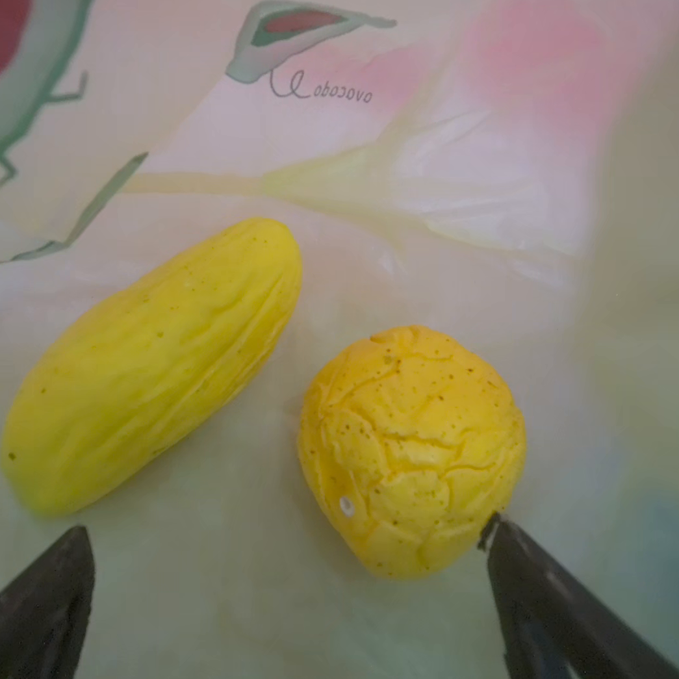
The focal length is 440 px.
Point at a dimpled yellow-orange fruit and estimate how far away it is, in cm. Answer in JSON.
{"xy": [410, 445], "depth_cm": 12.3}
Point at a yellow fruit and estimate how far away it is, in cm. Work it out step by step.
Location: (168, 347)
Edges: (106, 299), (198, 424)
Span in the image = √((198 − 106)² + (424 − 299)²) = 155 px
Physical span ≈ 5.2 cm
Distance from the camera = focal length × physical span / span in the image = 440 × 5.2 / 155 = 14.8 cm
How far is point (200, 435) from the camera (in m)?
0.174
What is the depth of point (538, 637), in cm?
7.8
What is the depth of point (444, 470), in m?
0.119
